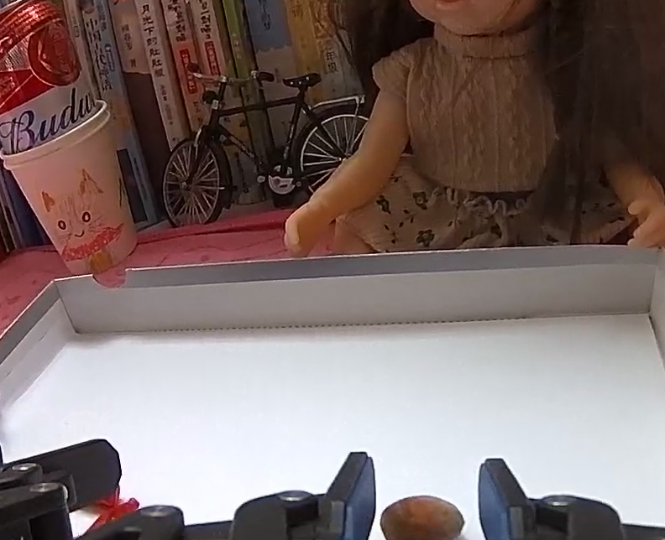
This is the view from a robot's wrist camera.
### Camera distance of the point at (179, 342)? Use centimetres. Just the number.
29.7

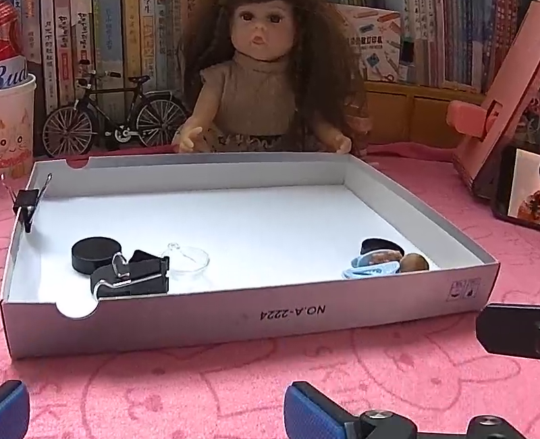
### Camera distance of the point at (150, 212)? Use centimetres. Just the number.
40.1

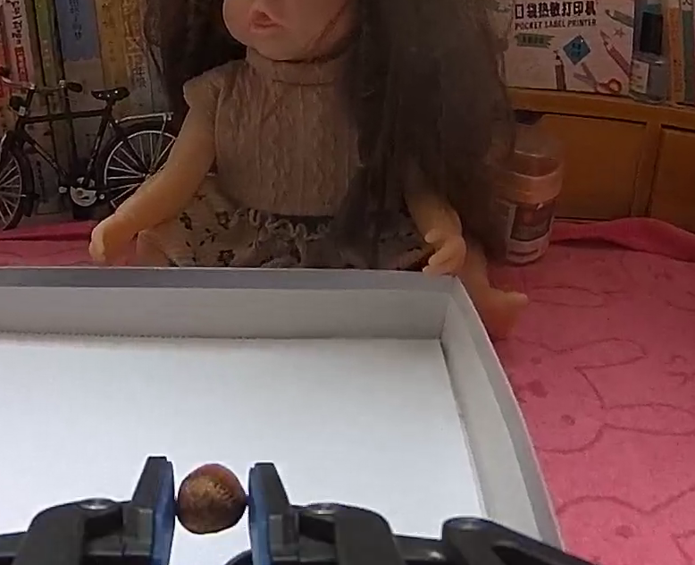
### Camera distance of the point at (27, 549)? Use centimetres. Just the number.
7.2

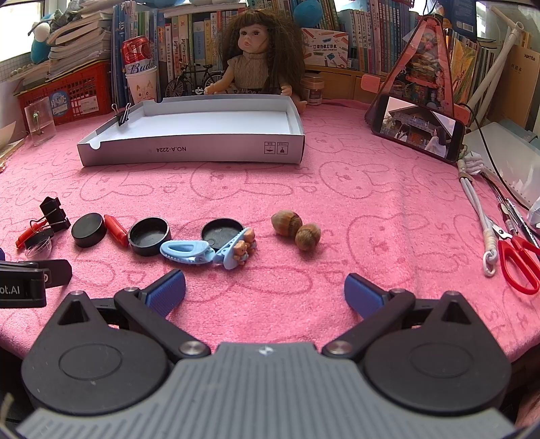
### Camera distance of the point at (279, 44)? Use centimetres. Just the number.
40.8

